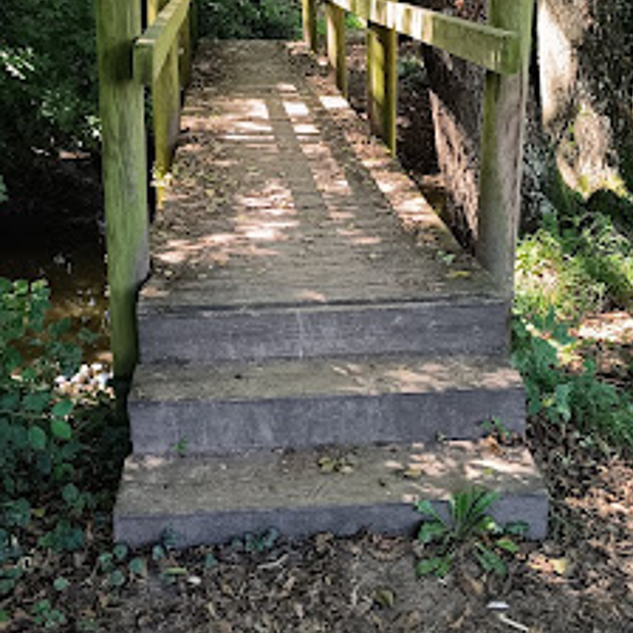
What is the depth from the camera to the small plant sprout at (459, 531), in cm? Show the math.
Edges: (414, 541), (517, 542)
Real span across the line of sight ≈ 33.2 cm
Span in the image = sqrt((517 - 414)^2 + (542 - 541)^2) = 103 px
Focal length ≈ 1000 px
Depth = focal length * real span / span in the image = 1000 * 33.2 / 103 = 322.3 cm
